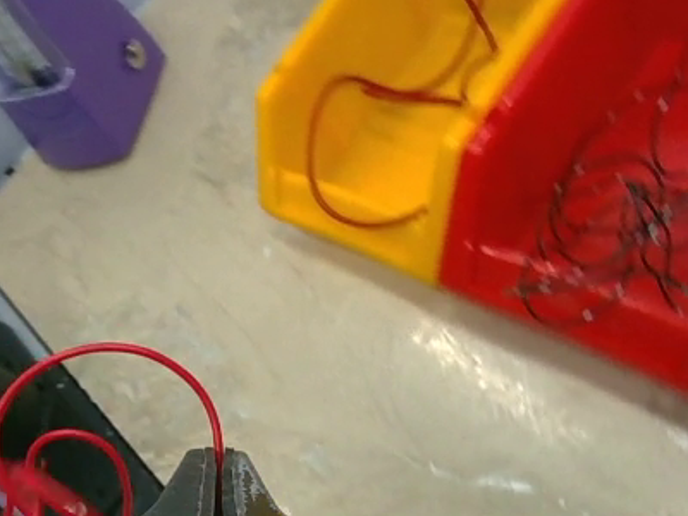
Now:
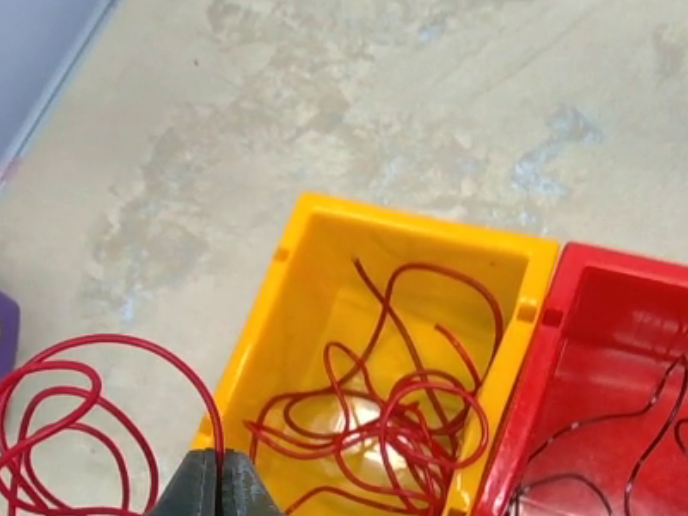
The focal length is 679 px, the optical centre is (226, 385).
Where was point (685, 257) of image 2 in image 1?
out of view
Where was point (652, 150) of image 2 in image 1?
out of view
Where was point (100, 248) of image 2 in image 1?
[243, 5]
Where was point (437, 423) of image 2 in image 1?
hidden
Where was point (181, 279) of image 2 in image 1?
[305, 22]
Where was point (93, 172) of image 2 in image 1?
out of view
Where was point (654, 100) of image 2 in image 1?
out of view
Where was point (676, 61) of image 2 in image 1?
out of view
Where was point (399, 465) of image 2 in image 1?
hidden
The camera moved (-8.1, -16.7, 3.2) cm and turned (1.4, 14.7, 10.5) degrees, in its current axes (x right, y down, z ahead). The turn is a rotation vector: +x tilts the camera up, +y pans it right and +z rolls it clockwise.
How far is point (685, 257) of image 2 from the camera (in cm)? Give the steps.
In image 1: out of view, so can't triangulate
Estimated depth ≈ 33.1 cm
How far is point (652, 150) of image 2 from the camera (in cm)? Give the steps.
In image 1: out of view, so can't triangulate
Estimated depth ≈ 35.2 cm
